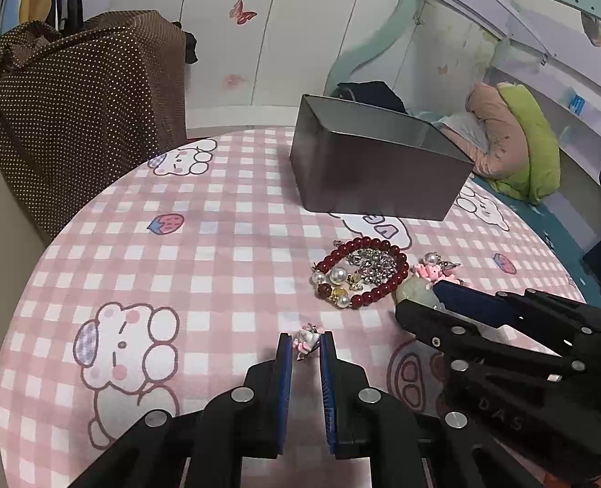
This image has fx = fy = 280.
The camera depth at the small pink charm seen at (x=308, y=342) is 13.4 centimeters.
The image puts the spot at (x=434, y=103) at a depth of 159.4 centimeters.
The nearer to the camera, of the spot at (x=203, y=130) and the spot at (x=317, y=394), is the spot at (x=317, y=394).
